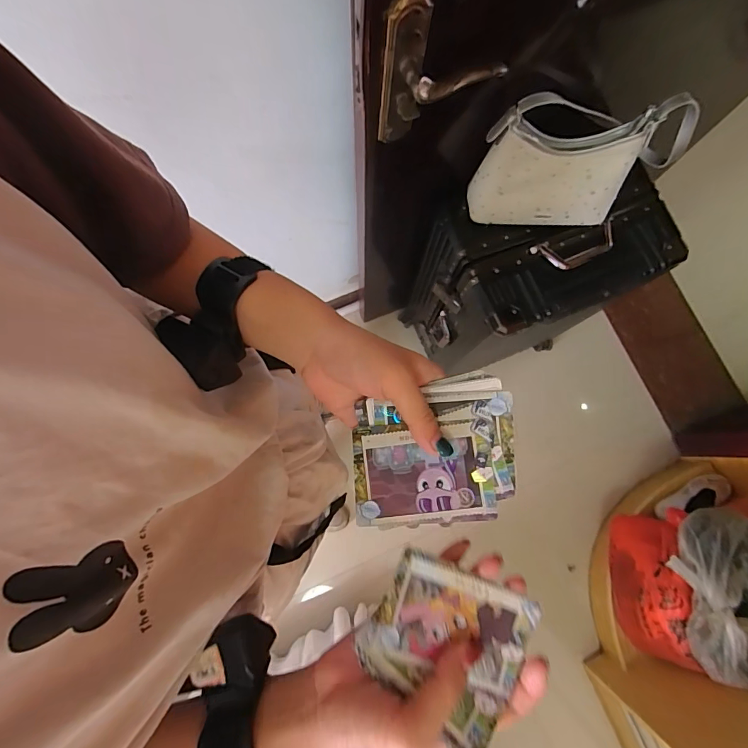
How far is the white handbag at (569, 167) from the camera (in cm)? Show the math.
Opposite edges: (486, 138), (691, 138)
Real size ≈ 32.8 cm
Size in pixels = 691 − 486 = 205 px
Focal length ≈ 420 px
Depth = focal length × real size ÷ size in pixels = 420 × 32.8 ÷ 205 = 67.2 cm
